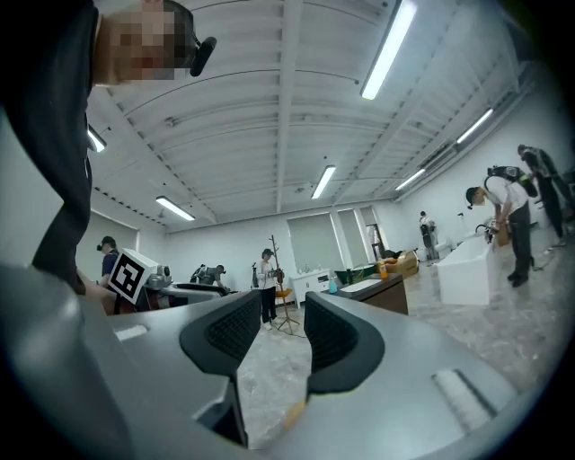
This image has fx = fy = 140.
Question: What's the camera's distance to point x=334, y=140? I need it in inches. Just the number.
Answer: 78

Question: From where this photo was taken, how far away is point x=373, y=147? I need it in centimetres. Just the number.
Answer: 220

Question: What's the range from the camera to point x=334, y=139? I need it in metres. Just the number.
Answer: 1.97

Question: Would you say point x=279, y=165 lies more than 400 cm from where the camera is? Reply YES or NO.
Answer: NO

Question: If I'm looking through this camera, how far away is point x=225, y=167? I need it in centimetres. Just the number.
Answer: 211

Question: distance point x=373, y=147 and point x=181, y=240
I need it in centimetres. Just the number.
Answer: 561

